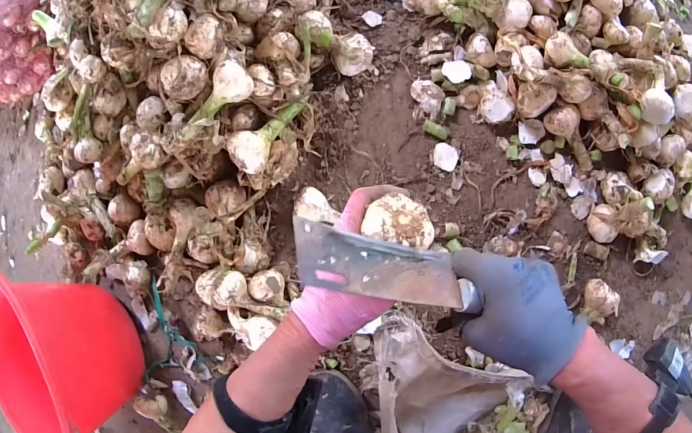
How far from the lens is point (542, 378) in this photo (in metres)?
0.214

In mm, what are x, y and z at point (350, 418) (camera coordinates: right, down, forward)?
(-1, 283, 441)

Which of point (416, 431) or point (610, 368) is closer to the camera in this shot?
point (610, 368)

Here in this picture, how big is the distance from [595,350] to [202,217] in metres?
0.405

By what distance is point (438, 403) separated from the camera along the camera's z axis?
1.464ft

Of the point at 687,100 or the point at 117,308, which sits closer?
the point at 687,100

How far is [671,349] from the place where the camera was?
0.677 feet

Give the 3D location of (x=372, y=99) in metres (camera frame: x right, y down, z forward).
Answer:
(0.036, -0.168, 0.493)

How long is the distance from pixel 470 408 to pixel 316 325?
32.0 cm

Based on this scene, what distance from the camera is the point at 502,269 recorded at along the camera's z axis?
23.5 centimetres

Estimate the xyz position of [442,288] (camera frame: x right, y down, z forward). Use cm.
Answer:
(6.9, 5.3, 24.7)

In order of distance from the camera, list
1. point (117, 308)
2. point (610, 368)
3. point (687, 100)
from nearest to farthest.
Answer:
point (610, 368), point (687, 100), point (117, 308)

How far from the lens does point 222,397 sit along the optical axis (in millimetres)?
252

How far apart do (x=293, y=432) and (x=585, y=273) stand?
0.452 metres

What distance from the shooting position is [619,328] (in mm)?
433

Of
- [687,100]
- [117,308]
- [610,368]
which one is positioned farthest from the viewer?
[117,308]

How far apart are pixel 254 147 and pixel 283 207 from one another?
123 millimetres

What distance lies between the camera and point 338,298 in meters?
0.252

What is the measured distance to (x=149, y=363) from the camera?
1.756ft

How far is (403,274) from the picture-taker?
9.47 inches

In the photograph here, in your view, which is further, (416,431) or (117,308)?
(117,308)

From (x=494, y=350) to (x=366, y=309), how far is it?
0.330 feet

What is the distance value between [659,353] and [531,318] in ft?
0.539
